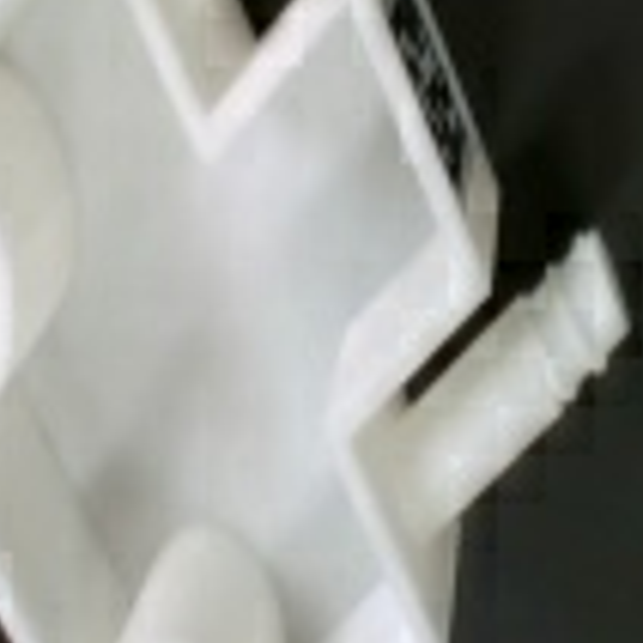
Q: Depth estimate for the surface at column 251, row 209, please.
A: Approximately 0.191m.
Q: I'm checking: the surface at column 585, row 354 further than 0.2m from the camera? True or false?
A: false
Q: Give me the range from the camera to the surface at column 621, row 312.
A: Somewhere near 0.164m.
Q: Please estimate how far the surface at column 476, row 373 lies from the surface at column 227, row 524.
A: Just about 0.062m.
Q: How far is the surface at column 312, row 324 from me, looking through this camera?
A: I'd estimate 0.194m.
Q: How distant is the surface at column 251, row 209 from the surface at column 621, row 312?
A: 0.073m
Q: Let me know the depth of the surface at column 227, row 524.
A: Approximately 0.209m.
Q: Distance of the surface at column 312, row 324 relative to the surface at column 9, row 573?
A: That's roughly 0.064m.
